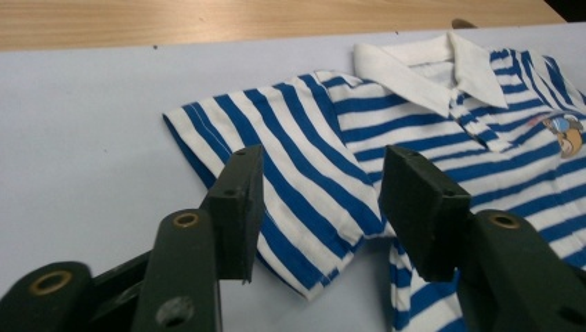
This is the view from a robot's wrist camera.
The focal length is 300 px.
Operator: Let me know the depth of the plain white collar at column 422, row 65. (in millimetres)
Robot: 247 mm
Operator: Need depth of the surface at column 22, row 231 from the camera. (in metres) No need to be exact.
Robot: 0.12 m
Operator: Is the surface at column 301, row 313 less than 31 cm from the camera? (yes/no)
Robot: yes
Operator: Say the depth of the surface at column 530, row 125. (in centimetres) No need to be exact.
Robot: 24 cm
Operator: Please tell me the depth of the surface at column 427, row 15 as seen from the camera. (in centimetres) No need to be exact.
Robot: 34 cm
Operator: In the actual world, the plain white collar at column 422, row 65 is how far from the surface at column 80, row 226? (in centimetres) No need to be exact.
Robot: 25 cm
